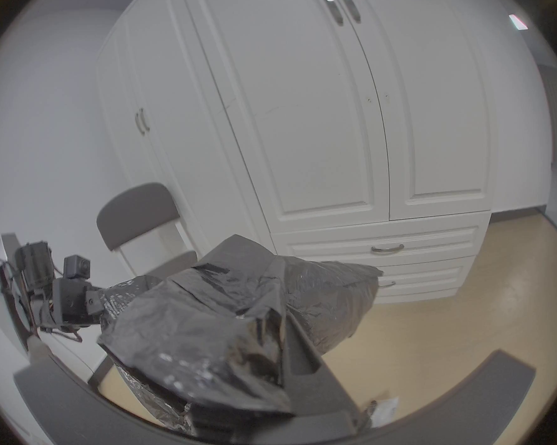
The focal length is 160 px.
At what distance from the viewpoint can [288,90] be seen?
34.7 centimetres

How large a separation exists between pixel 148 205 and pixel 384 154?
85.9 centimetres

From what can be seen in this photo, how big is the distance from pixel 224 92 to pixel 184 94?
16.6cm

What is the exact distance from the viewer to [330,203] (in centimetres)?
47.4

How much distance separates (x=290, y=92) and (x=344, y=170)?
24.7 cm

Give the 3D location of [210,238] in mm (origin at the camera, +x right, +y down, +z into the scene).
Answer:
(-314, 72, 713)

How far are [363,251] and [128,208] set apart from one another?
94.6cm

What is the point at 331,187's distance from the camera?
1.470 feet

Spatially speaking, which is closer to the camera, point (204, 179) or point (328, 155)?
point (328, 155)

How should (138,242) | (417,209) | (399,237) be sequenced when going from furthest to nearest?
(138,242) → (399,237) → (417,209)

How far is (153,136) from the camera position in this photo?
51.8cm

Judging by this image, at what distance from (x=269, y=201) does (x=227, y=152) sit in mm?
206

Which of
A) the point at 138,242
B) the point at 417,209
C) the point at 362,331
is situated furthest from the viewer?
the point at 138,242

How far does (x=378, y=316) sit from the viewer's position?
584 mm

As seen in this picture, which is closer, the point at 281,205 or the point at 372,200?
the point at 372,200

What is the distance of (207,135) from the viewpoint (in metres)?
0.465

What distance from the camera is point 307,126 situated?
0.384m

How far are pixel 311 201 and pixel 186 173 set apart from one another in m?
0.483

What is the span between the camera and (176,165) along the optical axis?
56.0 centimetres

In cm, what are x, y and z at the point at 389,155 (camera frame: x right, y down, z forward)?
(28.5, -17.2, 35.7)

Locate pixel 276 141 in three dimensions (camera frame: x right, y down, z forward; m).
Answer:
(-0.003, -0.225, 0.425)

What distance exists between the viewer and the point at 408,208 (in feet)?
1.320

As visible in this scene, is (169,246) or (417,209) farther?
(169,246)
